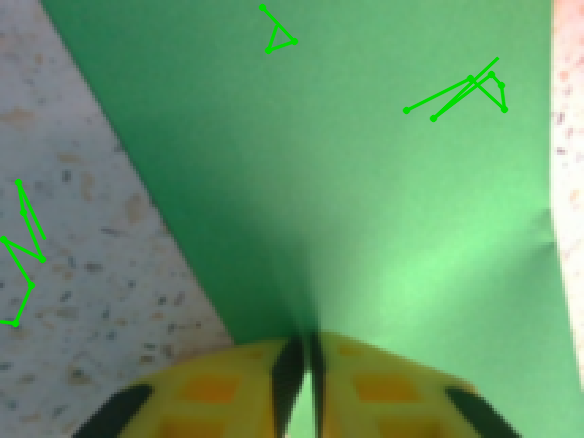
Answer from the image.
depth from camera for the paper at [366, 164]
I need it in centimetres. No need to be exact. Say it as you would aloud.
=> eight centimetres
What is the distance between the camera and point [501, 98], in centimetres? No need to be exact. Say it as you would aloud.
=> eight centimetres
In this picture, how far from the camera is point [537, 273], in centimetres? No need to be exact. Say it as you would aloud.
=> twelve centimetres
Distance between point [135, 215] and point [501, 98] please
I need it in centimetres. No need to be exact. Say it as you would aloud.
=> nine centimetres
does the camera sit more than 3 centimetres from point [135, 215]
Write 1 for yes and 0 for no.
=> 1
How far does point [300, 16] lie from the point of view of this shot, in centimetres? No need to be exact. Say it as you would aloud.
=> six centimetres
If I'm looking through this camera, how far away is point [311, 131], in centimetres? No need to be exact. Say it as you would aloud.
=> seven centimetres
